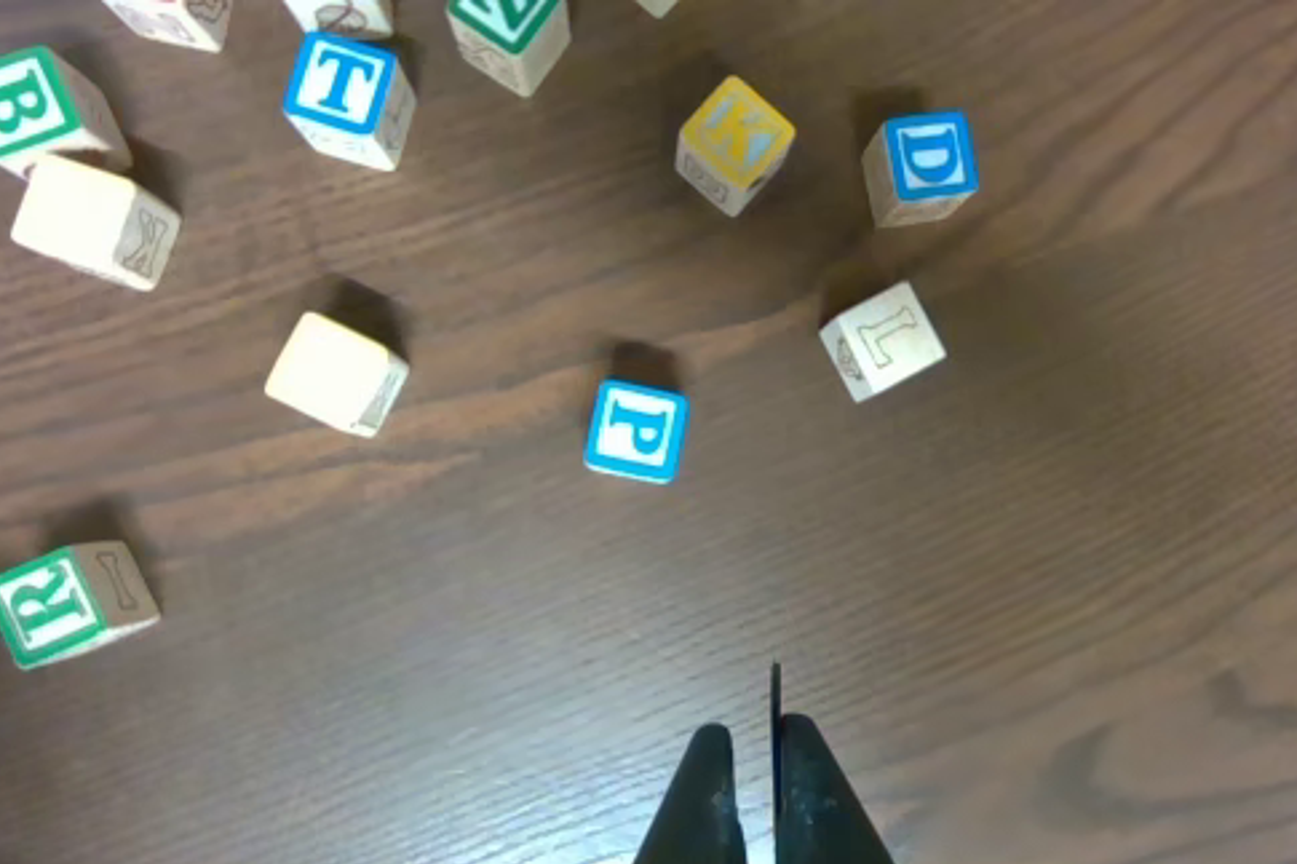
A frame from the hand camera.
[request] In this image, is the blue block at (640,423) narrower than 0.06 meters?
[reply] Yes
